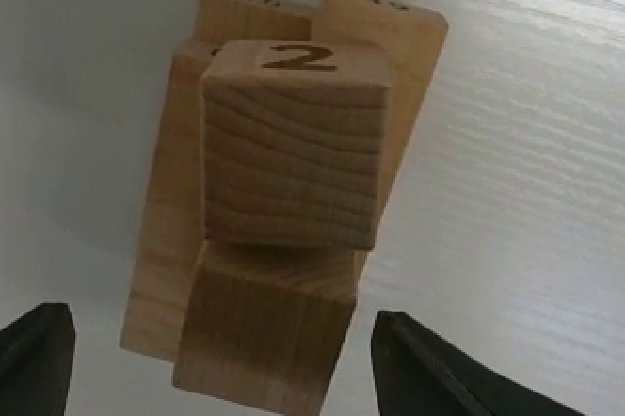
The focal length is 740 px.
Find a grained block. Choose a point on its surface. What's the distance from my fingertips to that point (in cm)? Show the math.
Where the fingertips would meet: at (216, 324), depth: about 14.9 cm
Grained block: at (294, 112), depth: about 11.9 cm
Forward = object depth - fingertip depth = 11.9 - 14.9 = -3.0 cm
Right of the fingertips: about 1.3 cm
Down from the fingertips: about -3.8 cm
Distance = sqrt(forward^2 + right^2 + down^2) = sqrt((-3.0)^2 + 1.3^2 + (-3.8)^2) = 5.0 cm
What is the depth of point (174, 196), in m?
0.161
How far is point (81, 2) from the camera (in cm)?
17.4
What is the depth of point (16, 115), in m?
0.188
